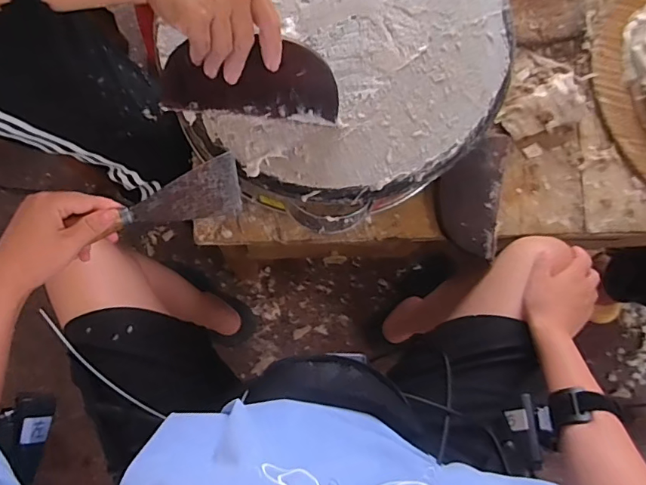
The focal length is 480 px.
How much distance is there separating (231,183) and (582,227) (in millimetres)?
490

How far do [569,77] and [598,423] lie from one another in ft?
1.584

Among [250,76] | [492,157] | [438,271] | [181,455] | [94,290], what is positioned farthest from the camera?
[438,271]

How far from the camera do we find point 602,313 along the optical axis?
1222mm

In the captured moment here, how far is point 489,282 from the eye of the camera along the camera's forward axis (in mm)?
677

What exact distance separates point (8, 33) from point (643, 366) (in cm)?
141.7

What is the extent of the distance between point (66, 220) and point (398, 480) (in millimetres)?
343

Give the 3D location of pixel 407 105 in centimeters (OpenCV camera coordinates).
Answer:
(8.5, -14.2, 52.7)

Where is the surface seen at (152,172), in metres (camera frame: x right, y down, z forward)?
(-0.236, -0.095, 0.647)

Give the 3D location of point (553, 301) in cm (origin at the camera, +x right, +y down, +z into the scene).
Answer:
(26.0, 6.9, 57.9)

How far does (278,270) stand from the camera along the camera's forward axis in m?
1.152

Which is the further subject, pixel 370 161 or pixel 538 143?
pixel 538 143

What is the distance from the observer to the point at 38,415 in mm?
372

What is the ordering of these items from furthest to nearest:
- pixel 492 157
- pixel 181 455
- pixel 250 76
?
pixel 492 157
pixel 250 76
pixel 181 455

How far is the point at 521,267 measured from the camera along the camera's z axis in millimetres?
643

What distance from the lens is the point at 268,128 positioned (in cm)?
50.1

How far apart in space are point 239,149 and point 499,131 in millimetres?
392

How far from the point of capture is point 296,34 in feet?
1.708

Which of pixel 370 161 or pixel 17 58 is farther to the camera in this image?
pixel 17 58

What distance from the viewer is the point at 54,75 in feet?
1.922

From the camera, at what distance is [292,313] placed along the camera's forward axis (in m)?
1.122

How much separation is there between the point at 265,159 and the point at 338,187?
0.080 meters

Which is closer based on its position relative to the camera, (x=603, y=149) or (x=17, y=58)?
(x=17, y=58)
